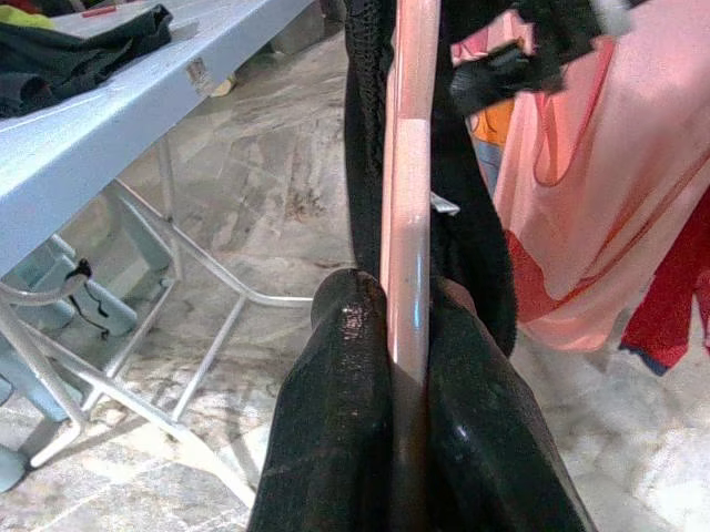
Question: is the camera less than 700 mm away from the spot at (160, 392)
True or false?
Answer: False.

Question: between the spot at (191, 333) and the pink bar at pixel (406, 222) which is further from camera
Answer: The spot at (191, 333).

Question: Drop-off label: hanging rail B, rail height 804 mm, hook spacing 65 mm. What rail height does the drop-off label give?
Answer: The label gives a rail height of 804 mm.

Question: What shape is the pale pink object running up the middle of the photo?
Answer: Long, straight and narrow

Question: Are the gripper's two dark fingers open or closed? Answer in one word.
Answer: Closed

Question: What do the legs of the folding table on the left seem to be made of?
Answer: Metal tubing

